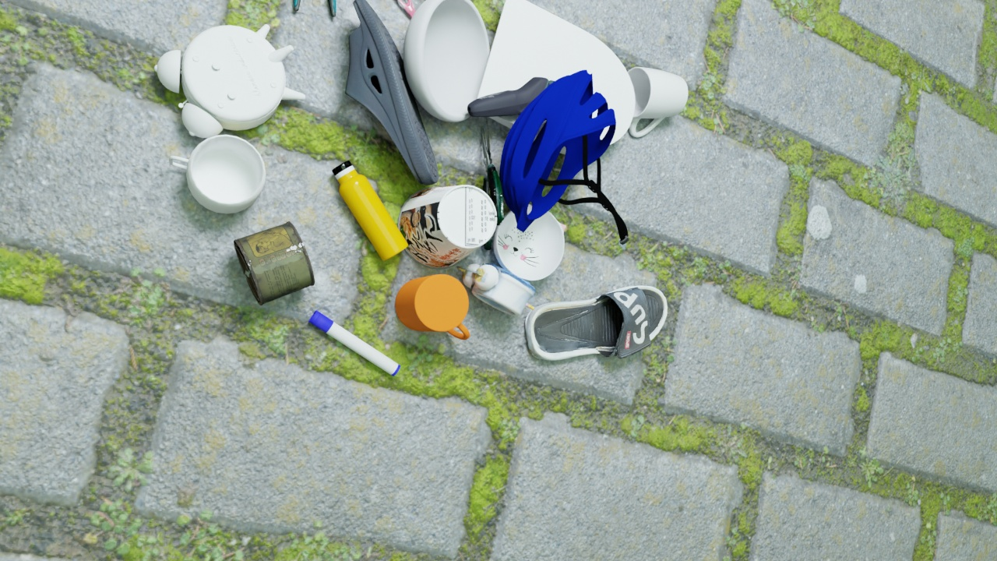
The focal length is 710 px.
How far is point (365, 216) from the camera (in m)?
0.979
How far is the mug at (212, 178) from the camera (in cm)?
91.1
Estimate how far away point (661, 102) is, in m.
1.157
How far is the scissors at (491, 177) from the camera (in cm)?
107.3
